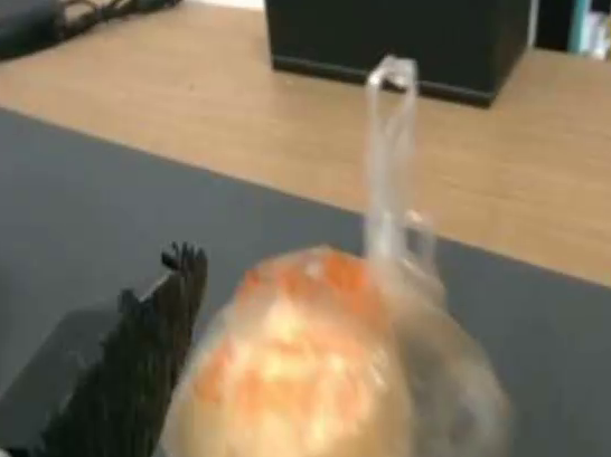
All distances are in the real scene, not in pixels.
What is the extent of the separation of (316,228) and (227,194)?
65 millimetres

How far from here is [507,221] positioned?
28.0 centimetres

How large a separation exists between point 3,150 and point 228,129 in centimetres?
15.7

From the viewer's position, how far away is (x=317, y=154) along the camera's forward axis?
0.360 meters

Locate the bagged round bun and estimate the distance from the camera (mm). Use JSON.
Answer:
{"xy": [334, 425], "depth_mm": 151}

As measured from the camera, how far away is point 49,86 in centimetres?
50.4

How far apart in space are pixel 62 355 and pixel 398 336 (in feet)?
0.311

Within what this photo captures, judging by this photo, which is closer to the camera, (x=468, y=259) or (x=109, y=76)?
(x=468, y=259)

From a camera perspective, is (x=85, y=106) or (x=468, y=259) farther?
(x=85, y=106)

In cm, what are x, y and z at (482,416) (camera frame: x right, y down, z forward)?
(5.3, 4.3, 15.6)

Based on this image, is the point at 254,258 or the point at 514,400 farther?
the point at 254,258

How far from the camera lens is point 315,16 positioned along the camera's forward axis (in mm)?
450

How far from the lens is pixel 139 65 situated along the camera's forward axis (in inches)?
20.36

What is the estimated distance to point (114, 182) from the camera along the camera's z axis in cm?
36.3

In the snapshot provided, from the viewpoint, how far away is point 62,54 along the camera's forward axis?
1.861 ft

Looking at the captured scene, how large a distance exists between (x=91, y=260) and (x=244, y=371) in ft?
0.571

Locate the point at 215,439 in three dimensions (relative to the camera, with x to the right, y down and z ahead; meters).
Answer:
(-0.026, 0.047, 0.163)

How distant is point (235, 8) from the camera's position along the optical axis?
616mm
